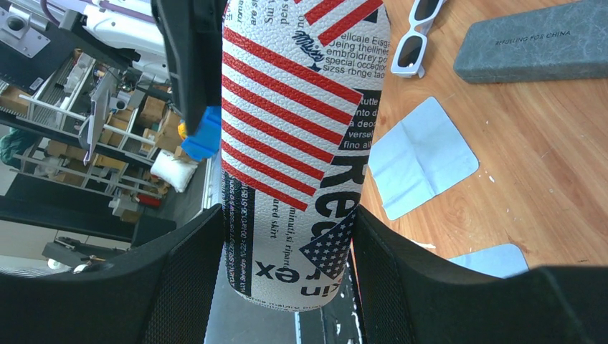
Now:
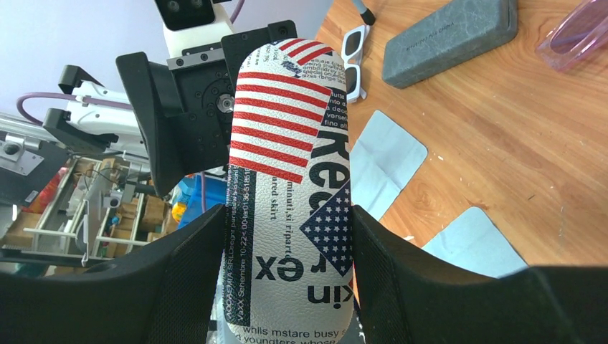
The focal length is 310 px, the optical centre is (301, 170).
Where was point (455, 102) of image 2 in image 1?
[530, 124]
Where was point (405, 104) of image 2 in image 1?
[468, 103]
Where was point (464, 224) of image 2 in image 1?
[496, 257]
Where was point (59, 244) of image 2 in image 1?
[54, 118]
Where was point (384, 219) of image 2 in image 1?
[408, 217]
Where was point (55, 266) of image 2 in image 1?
[49, 139]
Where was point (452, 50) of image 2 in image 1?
[555, 67]
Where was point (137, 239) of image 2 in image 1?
[133, 132]
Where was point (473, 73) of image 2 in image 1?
[565, 98]
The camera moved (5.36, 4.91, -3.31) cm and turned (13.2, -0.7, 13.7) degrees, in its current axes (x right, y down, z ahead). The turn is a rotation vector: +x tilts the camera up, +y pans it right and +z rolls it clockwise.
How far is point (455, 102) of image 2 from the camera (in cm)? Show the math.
In image 1: (530, 124)
Lens distortion: small
With the camera's turn undone = (530, 124) rotated by (-13.2, 0.7, -13.7) degrees = (521, 143)
Shift in x = 521 − 455 = 66 px
Pixels from centre = 521 − 301 = 220 px
Depth = (focal length × move right − pixels from centre × move ahead) / shift = (310 × 5.36 − 220 × (-3.31)) / 66 = (1661.6 − (-728.2)) / 66 = 2389.8 / 66 = 36.2 cm
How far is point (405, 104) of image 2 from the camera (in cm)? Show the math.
In image 1: (468, 103)
Lens distortion: small
With the camera's turn undone = (468, 103) rotated by (-13.2, 0.7, -13.7) degrees = (455, 138)
Shift in x = 455 − 405 = 50 px
Pixels from centre = 455 − 301 = 154 px
Depth = (focal length × move right − pixels from centre × move ahead) / shift = (310 × 5.36 − 154 × (-3.31)) / 50 = (1661.6 − (-509.74)) / 50 = 2171.34 / 50 = 43.4 cm
